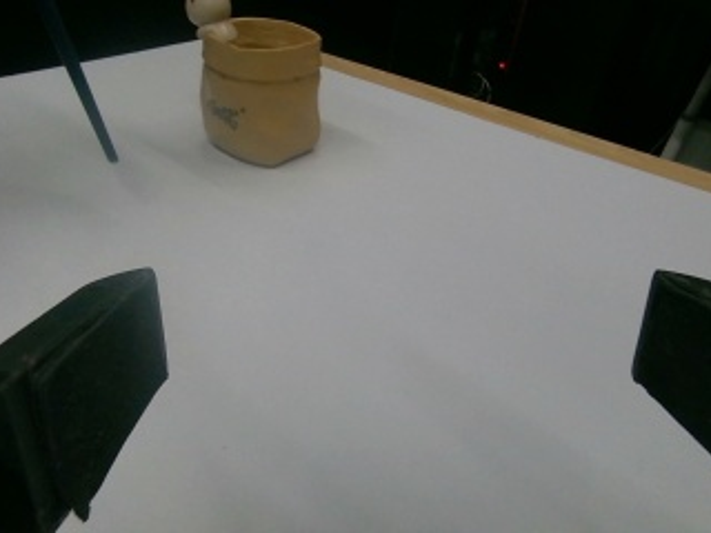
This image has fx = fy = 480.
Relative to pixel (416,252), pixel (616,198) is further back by 62 mm.
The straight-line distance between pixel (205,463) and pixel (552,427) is 126 mm.
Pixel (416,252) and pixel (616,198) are 160 mm apart.
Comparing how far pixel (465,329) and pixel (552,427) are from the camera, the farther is pixel (465,329).
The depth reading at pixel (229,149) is 327 mm.
